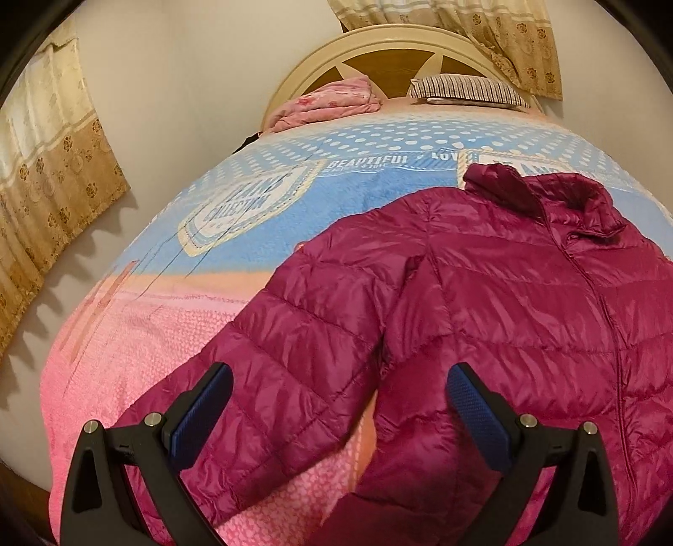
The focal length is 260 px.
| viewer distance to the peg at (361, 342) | not in the image |
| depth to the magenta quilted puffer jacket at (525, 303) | 14.7 centimeters |
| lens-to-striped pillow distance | 87.6 centimeters |
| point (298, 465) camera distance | 13.5 centimeters |
